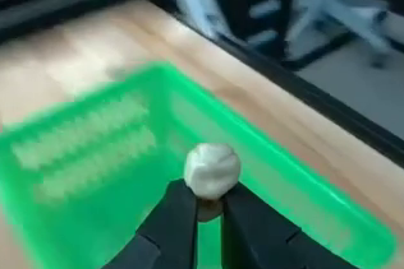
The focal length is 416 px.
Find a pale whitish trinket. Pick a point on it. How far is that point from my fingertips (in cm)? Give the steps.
Where the fingertips would meet: pixel (207, 203), depth ≈ 11.0 cm
Pale whitish trinket: pixel (212, 168), depth ≈ 9.7 cm
Forward = object depth - fingertip depth = 9.7 - 11.0 = -1.3 cm
Right of the fingertips ≈ 0.0 cm
Down from the fingertips ≈ -1.0 cm
Distance = √(forward² + right² + down²) = √((-1.3)² + 0.0² + (-1.0)²) = 1.6 cm
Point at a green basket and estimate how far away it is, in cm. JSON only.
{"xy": [270, 173], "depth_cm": 19.3}
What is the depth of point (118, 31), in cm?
37.8
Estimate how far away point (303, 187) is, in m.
0.180
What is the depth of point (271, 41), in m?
0.565
